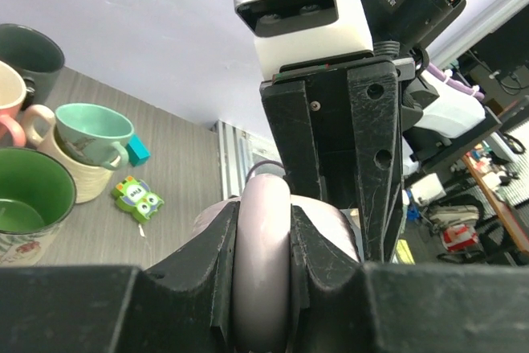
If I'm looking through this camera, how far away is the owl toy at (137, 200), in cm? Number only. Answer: 52.8
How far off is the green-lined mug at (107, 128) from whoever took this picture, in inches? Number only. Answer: 18.5
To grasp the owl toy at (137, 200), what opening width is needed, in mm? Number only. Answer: 69
